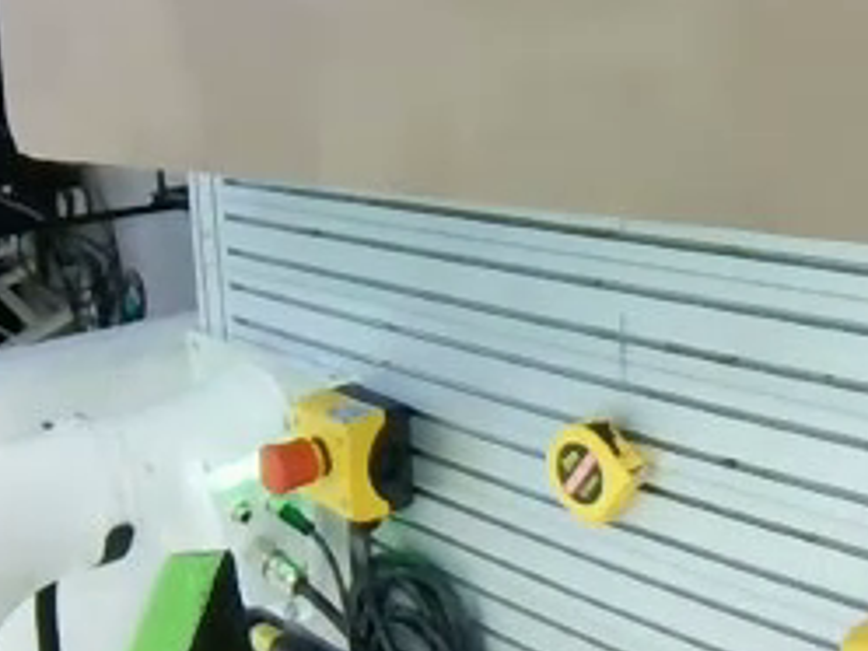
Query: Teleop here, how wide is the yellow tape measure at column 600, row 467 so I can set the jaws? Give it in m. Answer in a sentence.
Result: The physical width of the yellow tape measure at column 600, row 467 comes out to 0.058 m.
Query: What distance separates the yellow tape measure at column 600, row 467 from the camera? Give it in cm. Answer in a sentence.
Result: The yellow tape measure at column 600, row 467 sits 74.1 cm from the camera.
